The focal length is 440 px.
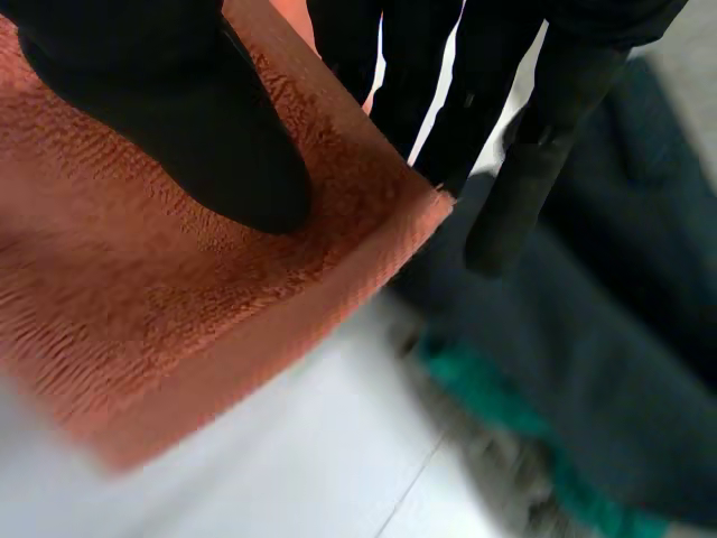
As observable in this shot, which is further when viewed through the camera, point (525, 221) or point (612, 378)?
point (612, 378)

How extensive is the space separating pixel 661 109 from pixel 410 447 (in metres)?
0.201

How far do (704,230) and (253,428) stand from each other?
7.72 inches

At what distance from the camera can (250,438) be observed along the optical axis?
0.603 feet

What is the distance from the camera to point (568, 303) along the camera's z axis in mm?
177

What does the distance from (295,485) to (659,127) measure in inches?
8.37

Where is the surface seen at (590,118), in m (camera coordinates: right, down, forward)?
(0.103, -0.064, 0.191)

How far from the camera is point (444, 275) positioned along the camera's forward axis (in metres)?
0.181

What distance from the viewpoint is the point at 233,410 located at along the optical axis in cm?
18.3

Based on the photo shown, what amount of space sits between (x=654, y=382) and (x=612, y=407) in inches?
0.73

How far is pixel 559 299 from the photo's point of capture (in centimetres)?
17.7

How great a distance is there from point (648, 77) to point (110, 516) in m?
0.257

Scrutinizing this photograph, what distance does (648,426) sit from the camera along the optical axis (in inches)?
6.55

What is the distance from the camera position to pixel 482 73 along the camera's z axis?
0.391 ft

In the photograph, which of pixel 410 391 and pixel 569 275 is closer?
pixel 569 275

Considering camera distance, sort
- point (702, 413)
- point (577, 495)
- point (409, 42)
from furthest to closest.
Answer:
point (577, 495)
point (702, 413)
point (409, 42)

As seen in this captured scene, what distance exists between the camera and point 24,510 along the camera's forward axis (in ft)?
0.421

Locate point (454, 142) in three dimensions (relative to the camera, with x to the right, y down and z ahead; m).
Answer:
(0.029, -0.036, 0.130)

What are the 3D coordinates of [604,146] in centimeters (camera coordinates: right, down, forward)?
(10.7, -5.1, 18.7)

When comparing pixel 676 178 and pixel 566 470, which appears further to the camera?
pixel 566 470

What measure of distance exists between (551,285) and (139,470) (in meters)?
0.171

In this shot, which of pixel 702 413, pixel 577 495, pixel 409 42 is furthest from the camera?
pixel 577 495

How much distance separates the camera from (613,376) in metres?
0.169
